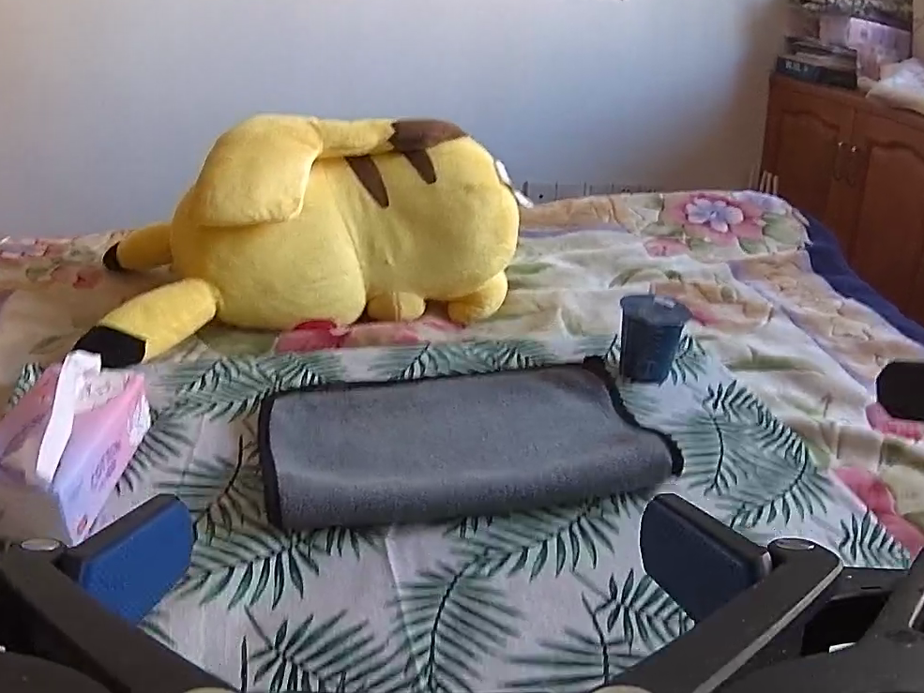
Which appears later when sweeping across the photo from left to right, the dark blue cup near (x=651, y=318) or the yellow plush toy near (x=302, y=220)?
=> The dark blue cup.
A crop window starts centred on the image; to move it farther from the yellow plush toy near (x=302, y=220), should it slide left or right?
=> Right.
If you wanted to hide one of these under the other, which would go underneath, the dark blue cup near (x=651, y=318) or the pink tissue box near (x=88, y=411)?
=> The dark blue cup.
